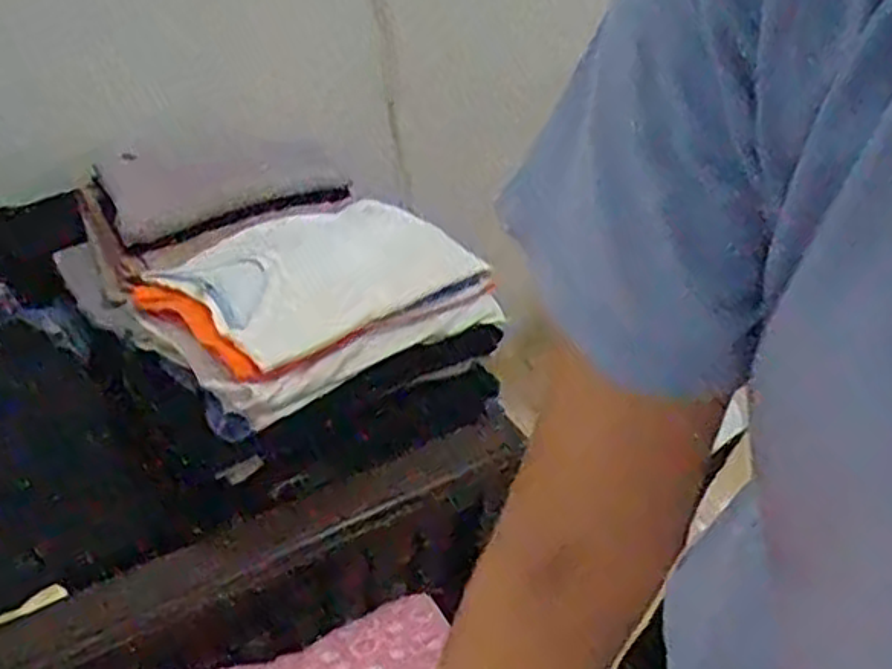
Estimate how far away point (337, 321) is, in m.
0.873
